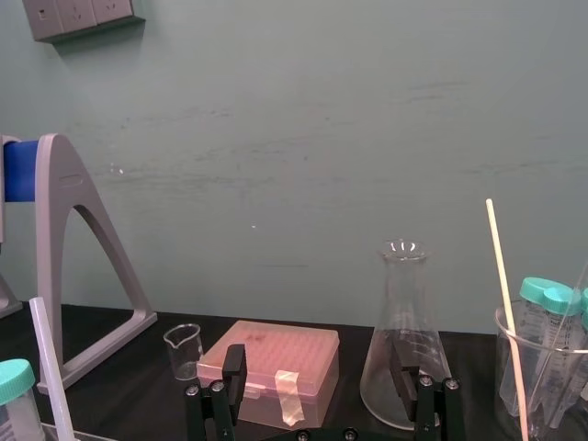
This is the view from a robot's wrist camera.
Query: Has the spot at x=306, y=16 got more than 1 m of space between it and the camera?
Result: No.
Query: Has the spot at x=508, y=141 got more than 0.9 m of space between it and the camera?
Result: No.
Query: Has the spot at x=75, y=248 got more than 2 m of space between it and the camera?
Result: No.
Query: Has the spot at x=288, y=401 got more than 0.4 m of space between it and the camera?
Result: No.
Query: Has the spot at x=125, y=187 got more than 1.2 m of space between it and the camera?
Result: No.
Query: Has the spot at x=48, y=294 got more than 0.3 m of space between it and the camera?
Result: Yes.
